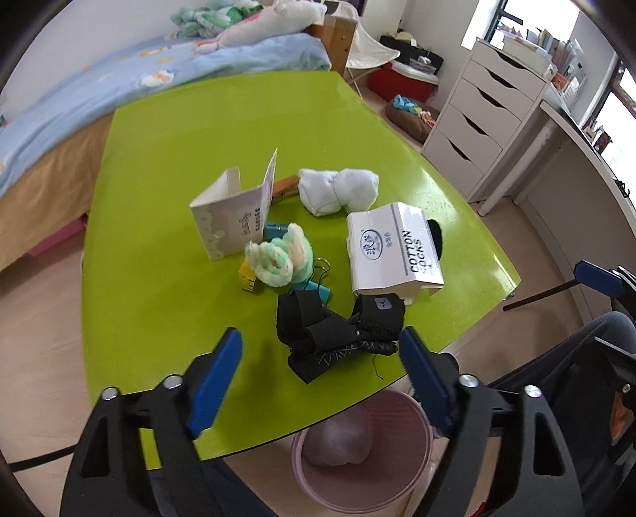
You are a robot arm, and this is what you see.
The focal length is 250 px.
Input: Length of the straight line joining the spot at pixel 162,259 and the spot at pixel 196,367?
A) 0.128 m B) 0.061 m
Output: A
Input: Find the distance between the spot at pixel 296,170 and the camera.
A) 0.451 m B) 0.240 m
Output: B
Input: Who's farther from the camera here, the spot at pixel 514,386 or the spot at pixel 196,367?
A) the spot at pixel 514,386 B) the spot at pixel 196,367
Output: A
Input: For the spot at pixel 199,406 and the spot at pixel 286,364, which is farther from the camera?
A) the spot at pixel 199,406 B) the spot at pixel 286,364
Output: B
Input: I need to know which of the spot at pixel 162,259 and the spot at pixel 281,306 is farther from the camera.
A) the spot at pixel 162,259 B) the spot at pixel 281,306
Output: A
